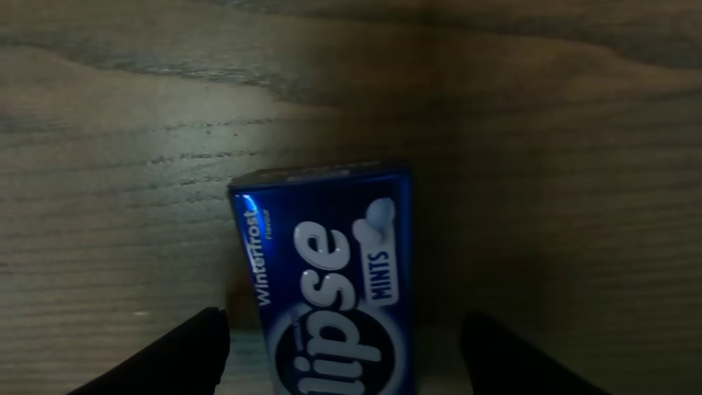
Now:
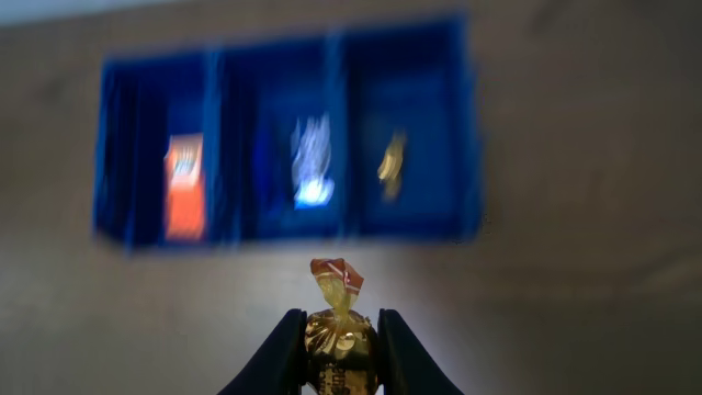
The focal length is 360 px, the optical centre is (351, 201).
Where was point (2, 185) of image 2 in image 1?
out of view
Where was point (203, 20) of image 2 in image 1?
out of view
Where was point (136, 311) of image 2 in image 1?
out of view
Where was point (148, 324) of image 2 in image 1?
out of view
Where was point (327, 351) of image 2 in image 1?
moved
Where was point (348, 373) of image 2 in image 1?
moved
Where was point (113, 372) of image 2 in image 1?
out of view
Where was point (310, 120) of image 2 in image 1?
out of view
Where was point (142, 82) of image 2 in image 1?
out of view
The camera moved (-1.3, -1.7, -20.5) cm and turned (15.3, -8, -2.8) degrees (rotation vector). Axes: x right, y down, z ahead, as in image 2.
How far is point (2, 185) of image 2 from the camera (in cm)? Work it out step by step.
Match in image 1: out of view, so can't triangulate
Depth ≈ 35.2 cm
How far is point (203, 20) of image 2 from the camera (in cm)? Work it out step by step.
Match in image 1: out of view, so can't triangulate
Depth ≈ 32.5 cm
